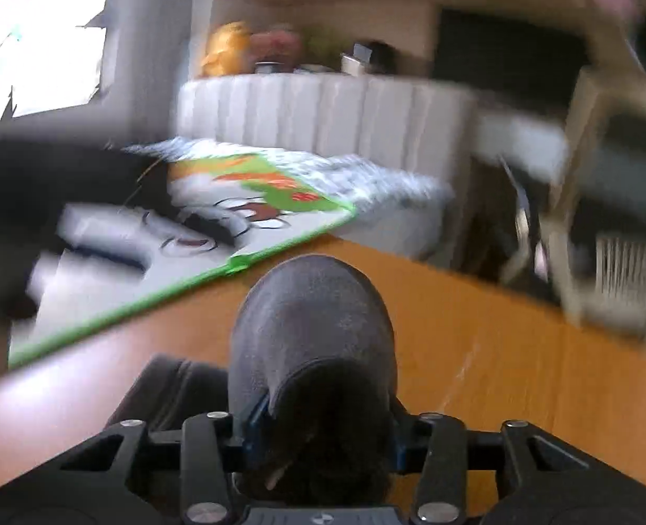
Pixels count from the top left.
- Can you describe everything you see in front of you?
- A dark grey, rounded fabric item is right in front of my black gripper, over an orange-brown wooden surface. Behind it is a white cartoon-print item with a green edge, next to a patterned cloth and a pale striped padded panel. The background is blurry, with a bright window at the left and a light-coloured chair at the right.
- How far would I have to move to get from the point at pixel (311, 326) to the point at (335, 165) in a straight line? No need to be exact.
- 1.1 metres
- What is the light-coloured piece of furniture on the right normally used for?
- It looks like a chair, which is normally used for sitting on.
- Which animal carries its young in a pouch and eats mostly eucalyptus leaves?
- The koala carries its young in a pouch and eats mostly eucalyptus leaves.
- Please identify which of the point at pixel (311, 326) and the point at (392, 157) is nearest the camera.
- the point at pixel (311, 326)
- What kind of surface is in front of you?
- A smooth, orange-brown wooden surface.
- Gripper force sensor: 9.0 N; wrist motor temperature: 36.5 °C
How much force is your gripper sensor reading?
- The gripper force sensor reads 9.0 N.
